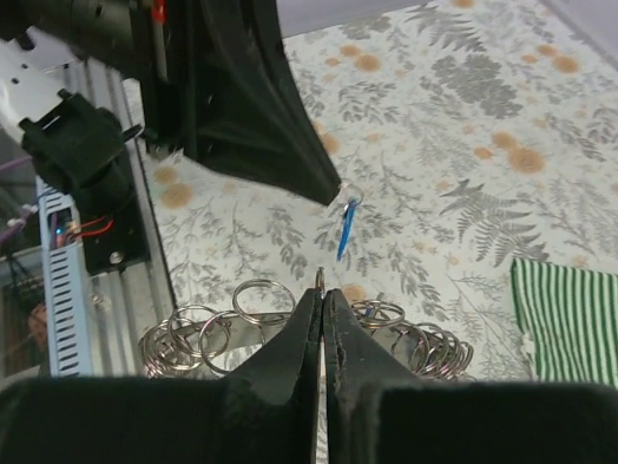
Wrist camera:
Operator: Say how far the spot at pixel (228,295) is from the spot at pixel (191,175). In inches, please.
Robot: 7.2
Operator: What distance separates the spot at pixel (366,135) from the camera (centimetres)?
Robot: 62.7
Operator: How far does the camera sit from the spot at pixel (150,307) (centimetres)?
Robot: 50.5
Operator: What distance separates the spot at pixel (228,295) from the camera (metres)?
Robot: 0.507
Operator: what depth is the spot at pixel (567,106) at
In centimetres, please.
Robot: 64.0
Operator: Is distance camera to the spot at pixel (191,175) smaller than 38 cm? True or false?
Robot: false
